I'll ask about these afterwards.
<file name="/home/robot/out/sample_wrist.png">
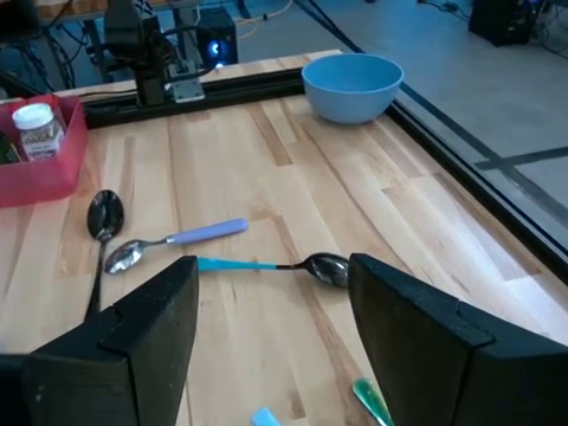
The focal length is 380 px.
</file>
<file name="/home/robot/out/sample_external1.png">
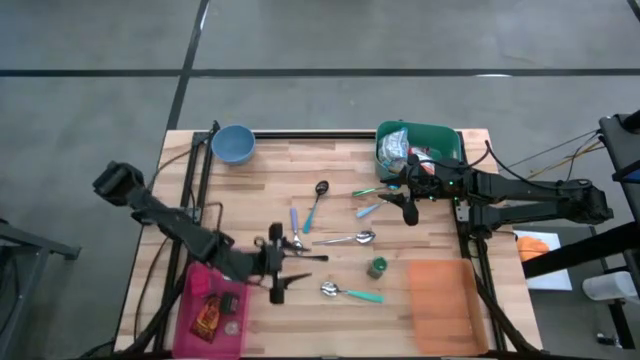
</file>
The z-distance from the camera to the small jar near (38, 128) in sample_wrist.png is 44.0 centimetres.
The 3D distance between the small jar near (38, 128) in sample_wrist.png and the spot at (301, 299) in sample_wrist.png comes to 37.1 centimetres.
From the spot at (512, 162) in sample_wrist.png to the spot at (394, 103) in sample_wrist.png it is 170.5 centimetres.
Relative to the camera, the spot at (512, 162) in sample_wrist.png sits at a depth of 203.1 centimetres.
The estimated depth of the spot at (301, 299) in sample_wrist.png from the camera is 37.2 centimetres.
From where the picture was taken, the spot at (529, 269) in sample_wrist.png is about 40.1 centimetres away.
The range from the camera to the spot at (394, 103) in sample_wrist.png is 62.5 centimetres.
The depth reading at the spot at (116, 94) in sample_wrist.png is 68.2 centimetres.
